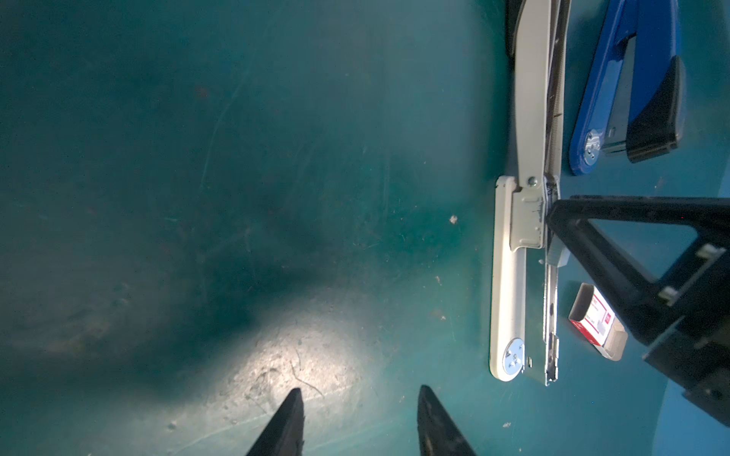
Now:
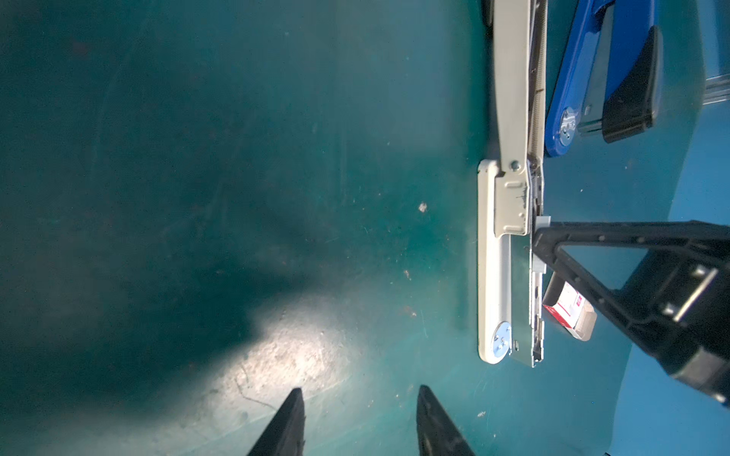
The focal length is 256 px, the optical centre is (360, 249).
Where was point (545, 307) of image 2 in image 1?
[572, 322]
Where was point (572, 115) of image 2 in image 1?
[596, 136]
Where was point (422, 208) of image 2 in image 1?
[453, 220]
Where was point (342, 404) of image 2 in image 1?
[377, 397]
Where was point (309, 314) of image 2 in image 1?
[353, 309]
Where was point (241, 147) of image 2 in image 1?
[307, 164]
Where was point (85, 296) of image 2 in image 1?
[188, 280]
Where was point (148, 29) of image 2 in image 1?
[249, 76]
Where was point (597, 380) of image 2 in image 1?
[630, 406]
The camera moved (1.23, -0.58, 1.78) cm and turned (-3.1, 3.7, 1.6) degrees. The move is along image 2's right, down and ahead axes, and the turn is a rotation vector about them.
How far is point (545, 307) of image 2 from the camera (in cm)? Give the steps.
In image 1: (572, 322)
Lens distortion: small
Without the rotation = (572, 322) rotated by (3.1, -3.7, -1.6) degrees = (545, 299)
Shift in y = 299 - 307 = -8 px, too small to triangulate
Depth: about 25.5 cm
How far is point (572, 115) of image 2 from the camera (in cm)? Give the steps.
In image 1: (596, 136)
Lens distortion: small, but non-square pixels can throw off triangulation
Depth: about 21.0 cm
